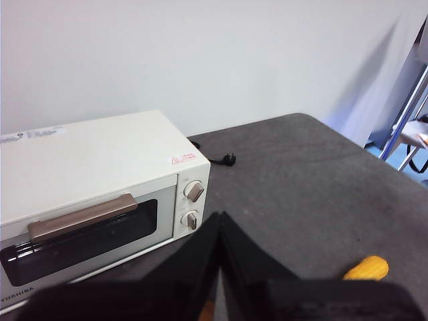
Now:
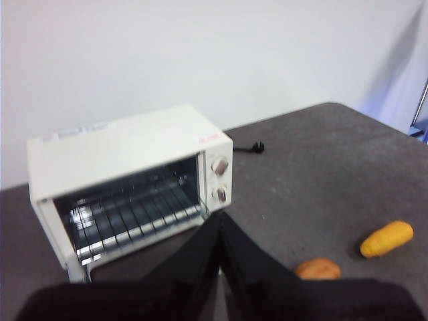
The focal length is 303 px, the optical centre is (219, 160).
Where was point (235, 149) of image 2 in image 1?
hidden
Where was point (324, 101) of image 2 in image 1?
[294, 111]
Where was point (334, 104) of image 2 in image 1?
[304, 116]
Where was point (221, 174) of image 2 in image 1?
[193, 200]
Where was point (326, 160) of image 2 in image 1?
[299, 179]
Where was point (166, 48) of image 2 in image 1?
[134, 40]
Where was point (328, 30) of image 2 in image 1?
[307, 40]
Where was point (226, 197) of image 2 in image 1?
[197, 224]
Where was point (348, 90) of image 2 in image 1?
[318, 102]
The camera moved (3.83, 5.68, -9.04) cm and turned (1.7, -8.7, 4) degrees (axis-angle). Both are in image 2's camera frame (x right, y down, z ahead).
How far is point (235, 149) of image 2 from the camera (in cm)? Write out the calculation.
Same point in image 1: hidden, so can't triangulate
Estimated depth ≈ 94.4 cm
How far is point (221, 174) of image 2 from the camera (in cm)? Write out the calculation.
Same point in image 1: (193, 200)
Lens distortion: small
With the camera's turn undone = (193, 200) rotated by (-1.7, 8.7, -4) degrees = (242, 209)
Parallax in y = 209 − 174 = 35 px
Pixels from centre = 209 − 160 = 49 px
Depth = (focal length × move down − pixels from centre × move ahead) / parallax = (303 × 5.68 − 49 × (-9.04)) / 35 = (1721.04 − (-442.96)) / 35 = 2164 / 35 = 61.8 cm
